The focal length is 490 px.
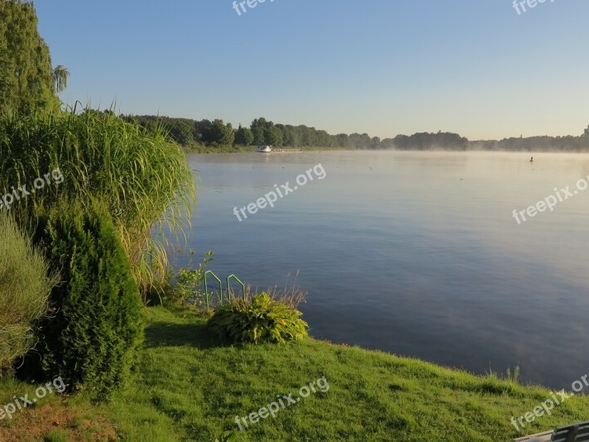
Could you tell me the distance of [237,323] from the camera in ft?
29.5

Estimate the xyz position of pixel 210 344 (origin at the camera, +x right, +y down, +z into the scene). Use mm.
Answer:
(-1506, 2218, 8742)

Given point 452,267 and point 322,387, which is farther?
point 452,267

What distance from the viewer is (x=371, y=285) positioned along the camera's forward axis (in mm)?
16131

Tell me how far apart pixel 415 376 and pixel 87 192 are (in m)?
6.35

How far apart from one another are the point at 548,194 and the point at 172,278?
40.5 m

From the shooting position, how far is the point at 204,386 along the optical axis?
23.0 feet

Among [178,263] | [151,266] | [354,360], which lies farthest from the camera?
[178,263]

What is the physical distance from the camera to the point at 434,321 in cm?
1305

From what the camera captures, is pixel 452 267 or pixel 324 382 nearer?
pixel 324 382

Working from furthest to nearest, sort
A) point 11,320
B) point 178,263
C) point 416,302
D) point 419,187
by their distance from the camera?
point 419,187
point 178,263
point 416,302
point 11,320

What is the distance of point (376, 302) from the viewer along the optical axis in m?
14.4

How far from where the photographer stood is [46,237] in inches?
227

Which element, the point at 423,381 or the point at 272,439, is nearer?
the point at 272,439

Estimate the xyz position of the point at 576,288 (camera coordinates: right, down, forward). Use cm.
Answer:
(944, 226, 1622)

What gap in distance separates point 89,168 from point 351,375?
5765 mm

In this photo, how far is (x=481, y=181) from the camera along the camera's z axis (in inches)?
2314

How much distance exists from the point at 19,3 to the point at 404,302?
153 ft

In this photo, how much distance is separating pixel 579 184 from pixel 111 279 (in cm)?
5759

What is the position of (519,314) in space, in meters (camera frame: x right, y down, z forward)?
(6.40, 2.64, 13.76)

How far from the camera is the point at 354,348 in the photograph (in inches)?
369

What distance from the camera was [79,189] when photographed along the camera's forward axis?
8468mm

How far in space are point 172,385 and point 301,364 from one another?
212 cm
